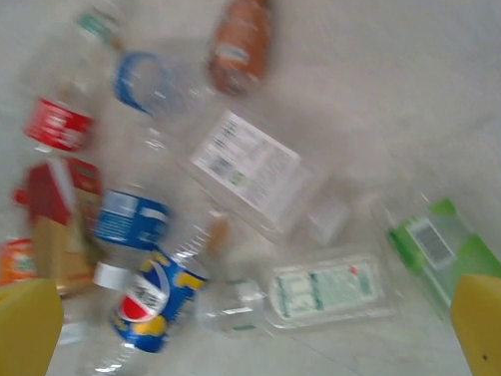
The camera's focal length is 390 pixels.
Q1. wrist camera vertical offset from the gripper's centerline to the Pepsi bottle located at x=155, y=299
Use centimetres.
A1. 18.6 down

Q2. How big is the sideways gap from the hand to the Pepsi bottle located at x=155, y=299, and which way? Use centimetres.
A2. 8.1 to the left

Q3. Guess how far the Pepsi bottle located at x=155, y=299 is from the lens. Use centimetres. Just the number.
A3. 32.8

